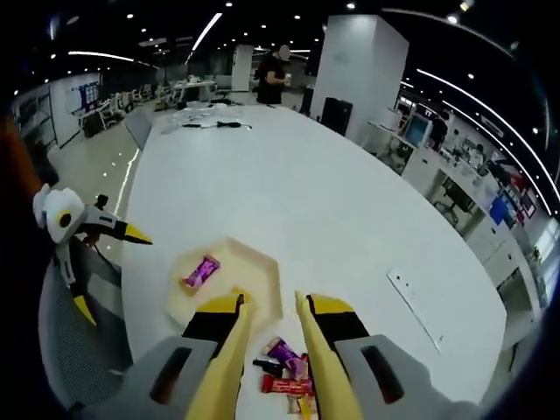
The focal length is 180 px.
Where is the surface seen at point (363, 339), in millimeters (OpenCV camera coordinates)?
(35, 50, 56)

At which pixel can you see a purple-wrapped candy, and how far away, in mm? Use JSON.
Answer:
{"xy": [199, 273], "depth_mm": 311}

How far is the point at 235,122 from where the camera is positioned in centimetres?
97.9

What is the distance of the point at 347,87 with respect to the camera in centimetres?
213.5

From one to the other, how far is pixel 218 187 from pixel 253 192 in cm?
10.8

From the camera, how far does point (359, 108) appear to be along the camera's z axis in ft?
7.050

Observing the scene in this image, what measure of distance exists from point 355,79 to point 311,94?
106.6 centimetres

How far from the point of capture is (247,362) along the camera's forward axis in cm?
22.7

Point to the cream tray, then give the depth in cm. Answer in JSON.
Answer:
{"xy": [262, 280], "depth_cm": 34.1}

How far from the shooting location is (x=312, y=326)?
0.226 ft

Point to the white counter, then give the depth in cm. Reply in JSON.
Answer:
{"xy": [306, 210], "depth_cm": 51.6}

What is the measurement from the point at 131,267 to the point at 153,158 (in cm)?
51.5

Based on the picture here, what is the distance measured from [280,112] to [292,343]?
1558 millimetres

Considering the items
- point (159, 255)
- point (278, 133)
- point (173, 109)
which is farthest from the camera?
point (173, 109)

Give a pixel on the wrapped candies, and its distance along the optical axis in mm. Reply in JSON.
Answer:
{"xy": [284, 367], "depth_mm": 220}

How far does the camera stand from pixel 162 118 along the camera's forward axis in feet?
3.548

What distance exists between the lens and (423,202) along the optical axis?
680mm

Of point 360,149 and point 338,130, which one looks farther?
point 338,130

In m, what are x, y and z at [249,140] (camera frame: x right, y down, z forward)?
(-0.127, -0.355, 0.831)

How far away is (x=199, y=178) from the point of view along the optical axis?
21.90 inches
